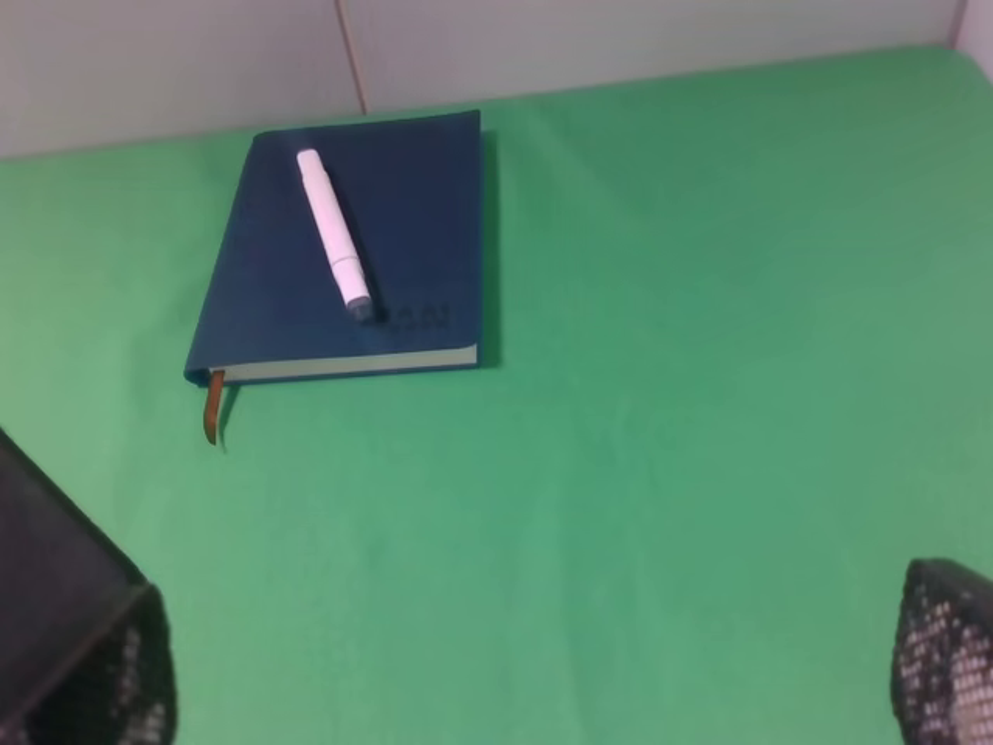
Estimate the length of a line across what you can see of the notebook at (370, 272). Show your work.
Actual size ≈ 15.9 cm
Edges: (209, 289), (483, 261)
Size in the image = √((483 - 209)² + (289 - 261)²) = 275 px
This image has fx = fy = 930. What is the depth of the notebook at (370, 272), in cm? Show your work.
Depth = focal length · actual size / size in the image = 930 · 15.9 / 275 = 53.8 cm
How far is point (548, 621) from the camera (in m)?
0.392
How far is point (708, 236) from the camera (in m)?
0.545
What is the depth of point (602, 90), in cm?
66.2
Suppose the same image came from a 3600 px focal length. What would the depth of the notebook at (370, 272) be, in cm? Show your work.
Depth = focal length · actual size / size in the image = 3600 · 15.9 / 275 = 208.1 cm
